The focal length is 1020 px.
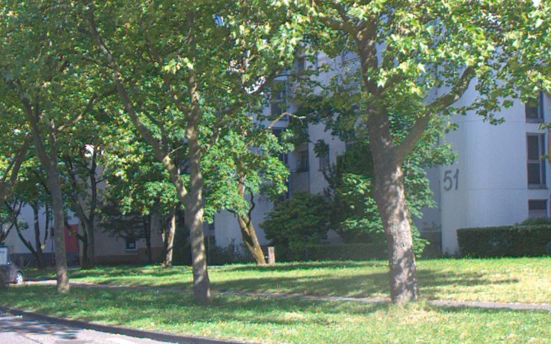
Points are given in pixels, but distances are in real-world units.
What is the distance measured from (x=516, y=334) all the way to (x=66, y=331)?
9.44 metres

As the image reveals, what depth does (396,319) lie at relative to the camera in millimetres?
18551

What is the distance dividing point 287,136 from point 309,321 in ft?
112

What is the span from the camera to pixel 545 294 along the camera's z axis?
77.5 ft

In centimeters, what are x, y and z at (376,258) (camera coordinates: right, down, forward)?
(408, 334, 4110)

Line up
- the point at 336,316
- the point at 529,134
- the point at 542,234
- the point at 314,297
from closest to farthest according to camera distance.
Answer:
1. the point at 336,316
2. the point at 314,297
3. the point at 542,234
4. the point at 529,134

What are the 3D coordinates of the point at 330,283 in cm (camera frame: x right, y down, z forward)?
(167, 324, 3079)

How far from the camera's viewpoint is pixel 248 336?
16.7 m

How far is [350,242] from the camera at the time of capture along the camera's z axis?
160 ft

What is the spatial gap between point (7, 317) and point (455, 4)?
14.8 meters

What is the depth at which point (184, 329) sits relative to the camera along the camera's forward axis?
18.2 m

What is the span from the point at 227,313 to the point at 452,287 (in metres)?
7.70

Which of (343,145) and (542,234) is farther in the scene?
(343,145)

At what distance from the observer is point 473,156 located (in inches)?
1700

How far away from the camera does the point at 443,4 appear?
1539 cm

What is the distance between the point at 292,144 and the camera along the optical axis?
52.3 meters

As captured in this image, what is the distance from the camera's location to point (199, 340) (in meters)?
17.5

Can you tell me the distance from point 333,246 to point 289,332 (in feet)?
110

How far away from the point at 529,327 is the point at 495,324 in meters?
0.74

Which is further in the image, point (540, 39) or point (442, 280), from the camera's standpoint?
point (442, 280)

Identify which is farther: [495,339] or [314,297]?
[314,297]

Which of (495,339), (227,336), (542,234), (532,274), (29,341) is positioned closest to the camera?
(495,339)

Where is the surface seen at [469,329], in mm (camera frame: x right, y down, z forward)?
(2983, 2306, 15540)
